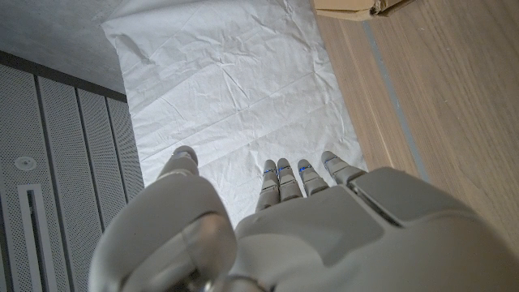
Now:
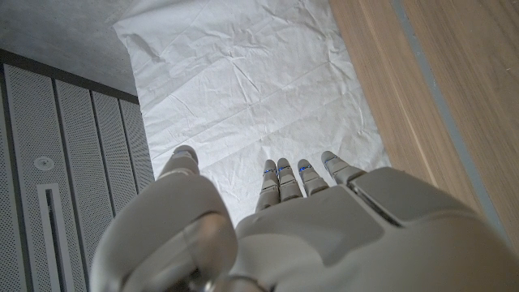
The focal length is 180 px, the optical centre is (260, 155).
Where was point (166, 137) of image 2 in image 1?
[155, 139]
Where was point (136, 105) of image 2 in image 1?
[124, 103]
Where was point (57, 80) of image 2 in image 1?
[39, 77]
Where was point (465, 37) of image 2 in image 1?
[417, 70]
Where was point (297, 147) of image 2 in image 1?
[283, 152]
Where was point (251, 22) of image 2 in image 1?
[241, 30]
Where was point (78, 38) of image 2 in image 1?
[63, 34]
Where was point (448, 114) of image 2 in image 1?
[408, 132]
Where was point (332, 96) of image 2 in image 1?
[316, 105]
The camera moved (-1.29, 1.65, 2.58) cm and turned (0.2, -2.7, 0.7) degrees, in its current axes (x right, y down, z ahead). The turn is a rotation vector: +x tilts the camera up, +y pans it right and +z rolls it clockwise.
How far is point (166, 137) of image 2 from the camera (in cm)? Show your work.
In image 1: (155, 139)
Lens distortion: small
Corrected for the turn = (155, 139) rotated by (-0.2, 2.7, -0.7) degrees = (166, 141)
Parallax in y = 141 - 137 = 4 px, too small to triangulate
Depth by eye ≈ 74.8 cm
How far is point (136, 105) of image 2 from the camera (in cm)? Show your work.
In image 1: (124, 103)
Lens distortion: small
Corrected for the turn = (124, 103) rotated by (-0.2, 2.7, -0.7) degrees = (136, 107)
Parallax in y = 107 - 105 = 2 px, too small to triangulate
Depth by eye ≈ 170.0 cm
